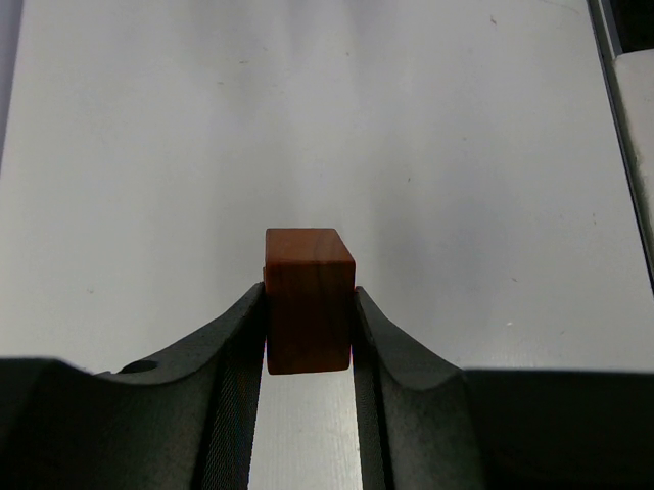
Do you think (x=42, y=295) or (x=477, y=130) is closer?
(x=477, y=130)

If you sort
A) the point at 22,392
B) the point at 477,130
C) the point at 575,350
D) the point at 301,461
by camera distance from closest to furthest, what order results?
the point at 22,392 < the point at 575,350 < the point at 301,461 < the point at 477,130

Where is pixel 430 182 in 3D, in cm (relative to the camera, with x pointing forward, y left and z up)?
(39.6, -10.4, 6.5)

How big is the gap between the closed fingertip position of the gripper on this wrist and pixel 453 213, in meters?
0.27

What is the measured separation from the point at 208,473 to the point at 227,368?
0.067 feet

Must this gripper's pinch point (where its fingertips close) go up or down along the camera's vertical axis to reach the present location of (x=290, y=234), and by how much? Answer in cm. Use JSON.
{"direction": "up", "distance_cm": 2.3}

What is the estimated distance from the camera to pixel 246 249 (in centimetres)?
41.9

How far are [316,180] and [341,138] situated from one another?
5.3 cm

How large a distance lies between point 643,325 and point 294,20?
1.539 ft

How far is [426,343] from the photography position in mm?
367

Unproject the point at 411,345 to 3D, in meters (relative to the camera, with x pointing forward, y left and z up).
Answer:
(0.092, -0.020, -0.022)

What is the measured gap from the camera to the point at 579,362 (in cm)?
34.1

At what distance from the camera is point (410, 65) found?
16.75 inches

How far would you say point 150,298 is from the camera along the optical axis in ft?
1.41

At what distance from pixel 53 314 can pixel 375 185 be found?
385 millimetres

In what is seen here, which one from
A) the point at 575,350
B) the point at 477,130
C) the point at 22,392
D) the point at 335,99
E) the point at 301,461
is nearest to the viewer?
the point at 22,392

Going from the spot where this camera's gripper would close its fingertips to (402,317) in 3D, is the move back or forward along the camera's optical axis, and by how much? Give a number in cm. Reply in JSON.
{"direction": "forward", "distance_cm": 22.6}

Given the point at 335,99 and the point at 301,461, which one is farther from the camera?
the point at 335,99

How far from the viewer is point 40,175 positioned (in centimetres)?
48.8

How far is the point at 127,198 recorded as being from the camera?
0.46 m

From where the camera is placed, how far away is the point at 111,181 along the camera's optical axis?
1.532ft

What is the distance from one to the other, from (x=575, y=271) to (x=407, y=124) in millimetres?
212

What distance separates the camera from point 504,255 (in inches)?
14.55

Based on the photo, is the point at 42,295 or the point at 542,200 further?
the point at 42,295

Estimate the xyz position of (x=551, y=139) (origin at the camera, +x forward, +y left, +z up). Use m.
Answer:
(0.382, -0.218, 0.105)

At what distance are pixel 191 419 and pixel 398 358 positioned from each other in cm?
4.1

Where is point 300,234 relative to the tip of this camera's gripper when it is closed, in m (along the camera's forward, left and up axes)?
(0.014, 0.004, 0.023)
